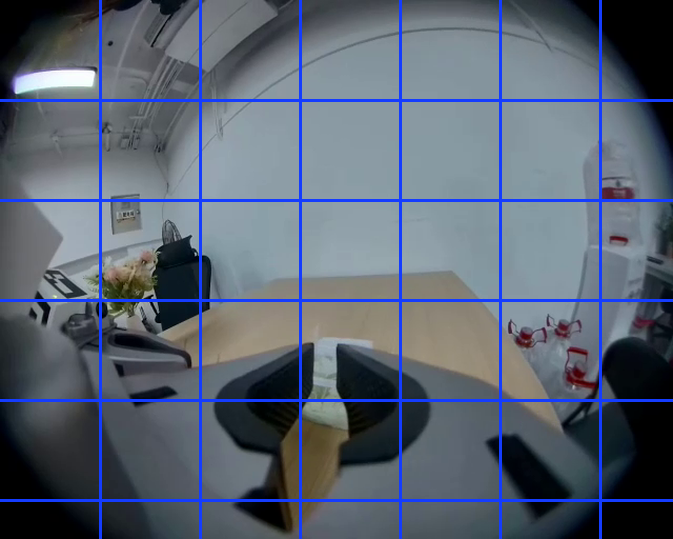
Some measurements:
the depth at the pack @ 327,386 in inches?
6.0
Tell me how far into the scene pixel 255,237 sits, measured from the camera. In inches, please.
40.2
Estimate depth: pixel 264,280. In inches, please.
42.8
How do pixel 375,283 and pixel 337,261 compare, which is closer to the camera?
pixel 375,283
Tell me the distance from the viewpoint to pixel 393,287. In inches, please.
21.6
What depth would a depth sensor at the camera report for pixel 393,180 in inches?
24.0
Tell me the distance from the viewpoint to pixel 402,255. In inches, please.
26.5
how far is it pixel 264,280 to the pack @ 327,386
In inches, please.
41.2
